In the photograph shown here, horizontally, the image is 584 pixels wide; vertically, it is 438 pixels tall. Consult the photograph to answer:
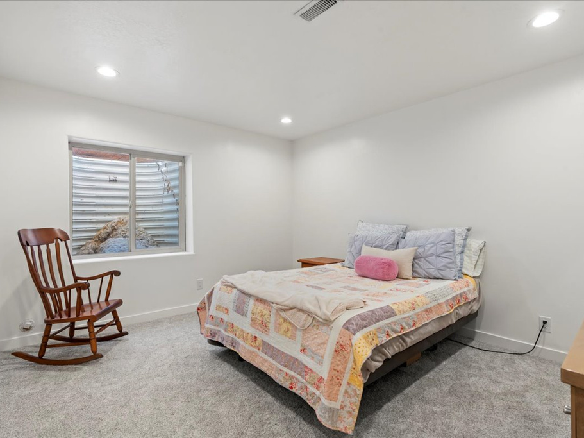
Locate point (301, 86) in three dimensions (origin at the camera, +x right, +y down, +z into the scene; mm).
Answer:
(97, -1294, 2988)

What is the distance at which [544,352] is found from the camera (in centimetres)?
251

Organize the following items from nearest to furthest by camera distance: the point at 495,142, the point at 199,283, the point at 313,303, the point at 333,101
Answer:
the point at 313,303 < the point at 495,142 < the point at 333,101 < the point at 199,283

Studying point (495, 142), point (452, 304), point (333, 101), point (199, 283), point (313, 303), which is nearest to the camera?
point (313, 303)

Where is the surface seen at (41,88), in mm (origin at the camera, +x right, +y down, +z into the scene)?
(-2393, -1245, 3000)

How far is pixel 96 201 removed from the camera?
3.56 meters

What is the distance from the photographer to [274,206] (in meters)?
4.78

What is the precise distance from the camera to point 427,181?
3316 millimetres

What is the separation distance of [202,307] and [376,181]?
248 centimetres

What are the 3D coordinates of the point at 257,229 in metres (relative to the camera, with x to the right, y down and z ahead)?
(-0.51, 0.15, 4.58)

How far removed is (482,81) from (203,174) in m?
3.26

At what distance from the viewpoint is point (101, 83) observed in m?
2.93

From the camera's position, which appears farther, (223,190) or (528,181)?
(223,190)

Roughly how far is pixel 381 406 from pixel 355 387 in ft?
1.74

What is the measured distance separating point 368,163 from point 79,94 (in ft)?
10.7

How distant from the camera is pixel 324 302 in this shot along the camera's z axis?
1.81 metres

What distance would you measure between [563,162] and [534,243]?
70 cm

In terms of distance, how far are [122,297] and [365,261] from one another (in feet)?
8.69

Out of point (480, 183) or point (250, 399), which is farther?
point (480, 183)

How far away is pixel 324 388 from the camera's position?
157 centimetres

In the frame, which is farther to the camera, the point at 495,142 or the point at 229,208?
the point at 229,208

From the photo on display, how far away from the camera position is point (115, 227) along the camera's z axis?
367 centimetres

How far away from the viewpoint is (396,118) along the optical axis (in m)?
3.60
